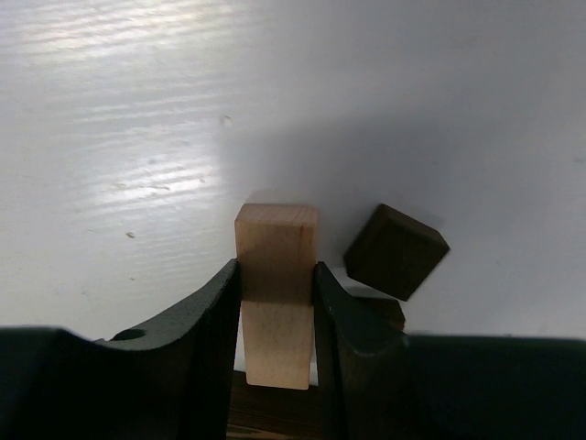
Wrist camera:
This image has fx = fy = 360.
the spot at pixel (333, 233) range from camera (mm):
149
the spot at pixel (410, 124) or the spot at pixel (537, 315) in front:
spot at pixel (410, 124)
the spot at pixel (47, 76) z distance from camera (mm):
120
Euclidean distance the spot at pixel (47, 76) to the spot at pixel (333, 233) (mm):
118
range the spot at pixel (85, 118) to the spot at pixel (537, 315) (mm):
212
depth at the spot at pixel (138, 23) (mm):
113
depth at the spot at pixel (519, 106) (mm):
125
